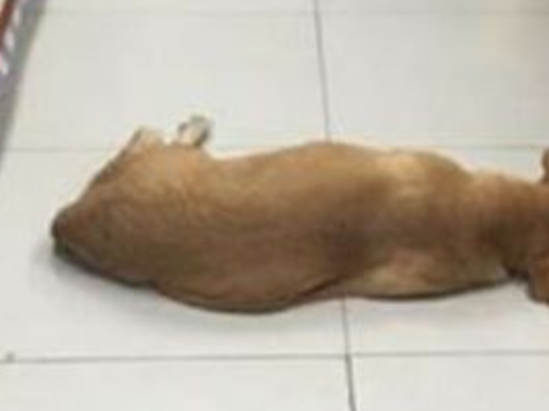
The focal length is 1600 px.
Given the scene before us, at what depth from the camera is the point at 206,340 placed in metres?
2.67

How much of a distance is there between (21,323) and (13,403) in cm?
23

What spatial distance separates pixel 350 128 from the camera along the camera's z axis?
11.1 feet

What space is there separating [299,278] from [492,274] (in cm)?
34

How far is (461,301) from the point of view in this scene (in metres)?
2.77

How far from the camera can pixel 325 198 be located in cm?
266

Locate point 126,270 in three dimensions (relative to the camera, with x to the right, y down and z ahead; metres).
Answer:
(-0.25, 0.11, 2.76)

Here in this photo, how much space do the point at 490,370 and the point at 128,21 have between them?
168 centimetres

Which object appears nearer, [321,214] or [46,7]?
[321,214]

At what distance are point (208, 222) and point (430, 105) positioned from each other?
100cm

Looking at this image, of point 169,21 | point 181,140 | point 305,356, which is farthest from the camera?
point 169,21

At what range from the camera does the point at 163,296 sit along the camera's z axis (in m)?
2.77

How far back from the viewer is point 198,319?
272 centimetres

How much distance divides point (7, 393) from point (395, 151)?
2.77 ft

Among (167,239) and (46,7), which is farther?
(46,7)

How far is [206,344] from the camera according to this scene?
8.74 feet

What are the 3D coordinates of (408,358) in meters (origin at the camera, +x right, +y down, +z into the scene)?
(0.22, 0.25, 2.63)

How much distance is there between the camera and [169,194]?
270cm

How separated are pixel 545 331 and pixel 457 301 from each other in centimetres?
17

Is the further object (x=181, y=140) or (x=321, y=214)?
(x=181, y=140)

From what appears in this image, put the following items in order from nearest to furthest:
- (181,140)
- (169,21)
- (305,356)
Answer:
1. (305,356)
2. (181,140)
3. (169,21)

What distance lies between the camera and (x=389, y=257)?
2.70 metres

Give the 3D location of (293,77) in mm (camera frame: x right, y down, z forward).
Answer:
(42, -292, 3633)
